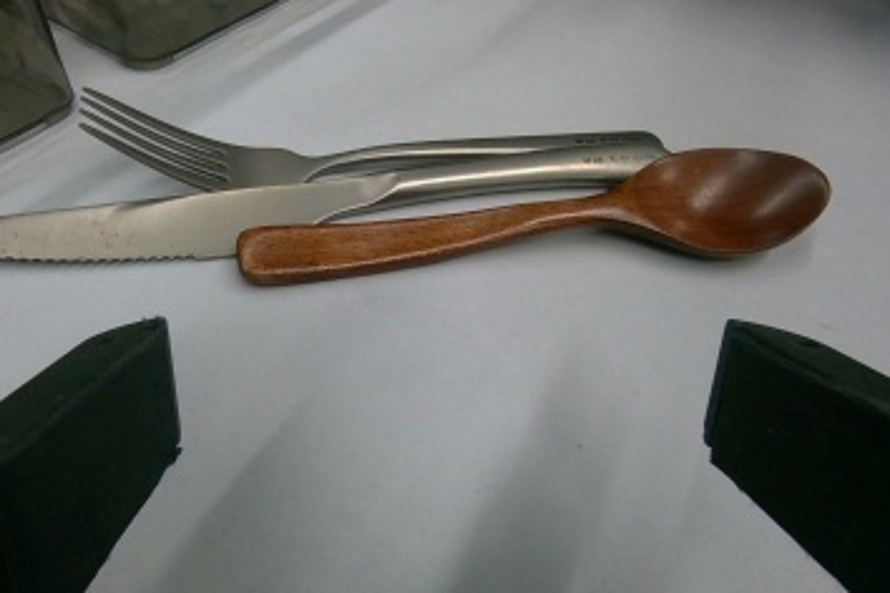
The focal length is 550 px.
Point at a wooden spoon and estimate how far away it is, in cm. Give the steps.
Pixel: (720, 202)
Opposite edges: (250, 230), (827, 196)
Size in the image = sqrt((827 - 250)^2 + (230 - 196)^2) = 578 px
Real size ≈ 17.6 cm
Distance = focal length * real size / size in the image = 550 * 17.6 / 578 = 16.7 cm
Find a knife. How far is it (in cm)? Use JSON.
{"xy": [182, 227], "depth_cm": 14.8}
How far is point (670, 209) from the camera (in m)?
0.166
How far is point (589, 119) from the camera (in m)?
0.212
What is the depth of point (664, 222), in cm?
16.4
